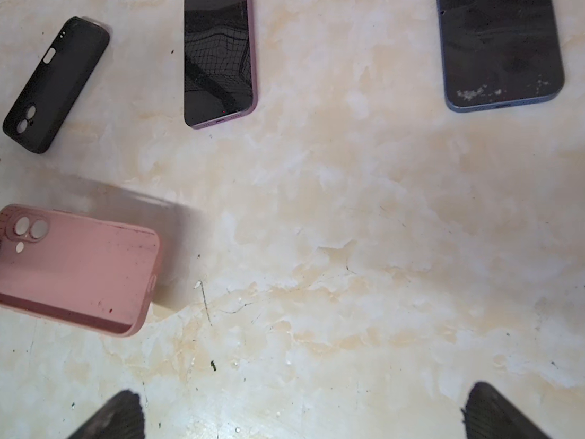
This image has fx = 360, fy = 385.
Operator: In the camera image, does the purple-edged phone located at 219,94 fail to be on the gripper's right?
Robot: yes
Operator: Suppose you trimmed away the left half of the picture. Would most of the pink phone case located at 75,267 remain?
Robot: no
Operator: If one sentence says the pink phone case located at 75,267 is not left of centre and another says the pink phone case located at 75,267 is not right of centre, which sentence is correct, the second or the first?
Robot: the second
